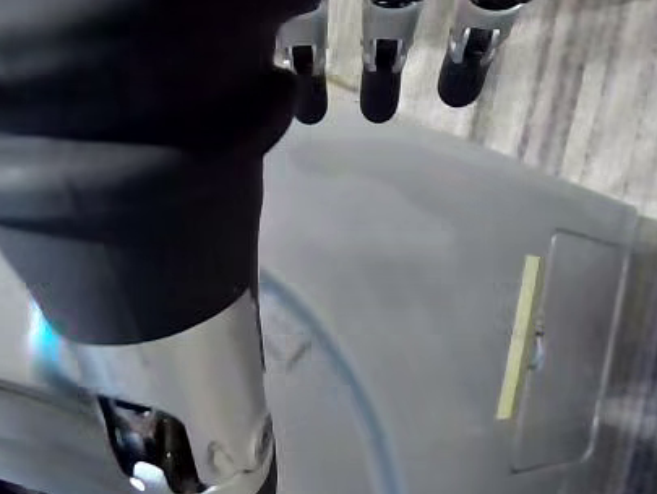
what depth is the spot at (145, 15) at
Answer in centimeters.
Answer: 4.6 cm
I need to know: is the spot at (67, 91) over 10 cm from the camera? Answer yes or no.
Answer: no
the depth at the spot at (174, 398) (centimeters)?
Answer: 8.6 cm
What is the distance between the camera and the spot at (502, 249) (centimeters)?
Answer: 32.0 cm
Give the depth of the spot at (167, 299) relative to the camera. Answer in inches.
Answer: 2.9 in
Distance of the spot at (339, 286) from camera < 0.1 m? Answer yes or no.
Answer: no
